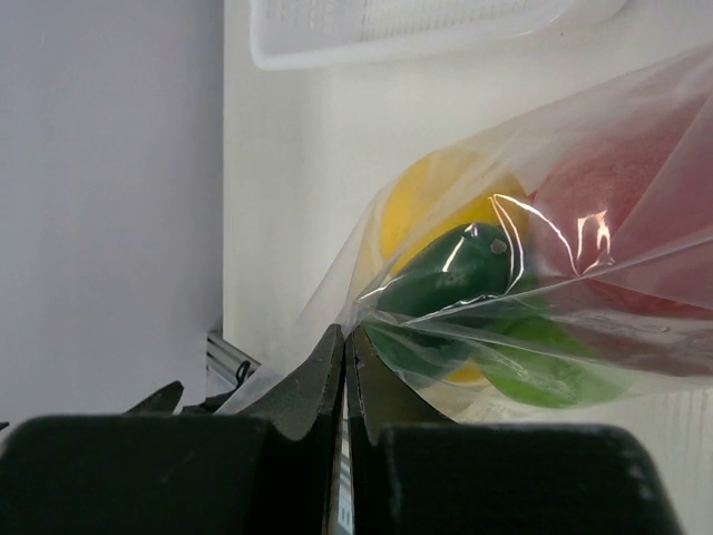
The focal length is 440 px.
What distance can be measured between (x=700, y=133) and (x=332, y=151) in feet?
1.152

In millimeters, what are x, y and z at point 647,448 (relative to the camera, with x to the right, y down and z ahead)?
(176, 107, 261)

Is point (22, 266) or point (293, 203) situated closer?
point (293, 203)

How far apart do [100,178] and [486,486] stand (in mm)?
817

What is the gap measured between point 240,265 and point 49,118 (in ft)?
1.177

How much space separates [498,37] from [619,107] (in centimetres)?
9.9

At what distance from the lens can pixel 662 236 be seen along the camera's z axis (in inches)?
8.96

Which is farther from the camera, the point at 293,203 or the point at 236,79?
the point at 236,79

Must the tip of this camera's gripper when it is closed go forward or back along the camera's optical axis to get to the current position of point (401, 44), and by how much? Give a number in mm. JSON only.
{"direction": "forward", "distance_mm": 116}

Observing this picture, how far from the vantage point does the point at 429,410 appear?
78mm

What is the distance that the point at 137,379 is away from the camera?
789mm

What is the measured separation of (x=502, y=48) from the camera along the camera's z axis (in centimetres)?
32.3

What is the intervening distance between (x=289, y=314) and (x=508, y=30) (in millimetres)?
463

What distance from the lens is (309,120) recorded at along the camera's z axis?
53.5cm

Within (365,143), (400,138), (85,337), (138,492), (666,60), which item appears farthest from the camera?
(85,337)

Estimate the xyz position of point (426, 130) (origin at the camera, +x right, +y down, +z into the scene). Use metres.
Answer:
(0.062, -0.125, 0.387)

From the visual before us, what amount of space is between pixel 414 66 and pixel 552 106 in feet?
0.482

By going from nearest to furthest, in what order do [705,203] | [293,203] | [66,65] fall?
[705,203]
[293,203]
[66,65]

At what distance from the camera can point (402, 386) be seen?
0.091 metres

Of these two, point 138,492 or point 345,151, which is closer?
point 138,492

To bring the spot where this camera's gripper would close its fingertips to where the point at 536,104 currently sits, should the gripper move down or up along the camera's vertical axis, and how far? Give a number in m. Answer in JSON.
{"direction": "up", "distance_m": 0.138}

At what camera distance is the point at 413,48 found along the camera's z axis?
0.259m

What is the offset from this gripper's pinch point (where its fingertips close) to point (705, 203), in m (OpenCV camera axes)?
(0.181, -0.055, 0.070)

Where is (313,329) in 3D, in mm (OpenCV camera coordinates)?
(-54, 73, 551)

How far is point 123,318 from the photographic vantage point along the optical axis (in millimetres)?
760

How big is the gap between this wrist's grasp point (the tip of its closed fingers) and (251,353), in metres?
0.594

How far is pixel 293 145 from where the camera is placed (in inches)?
22.34
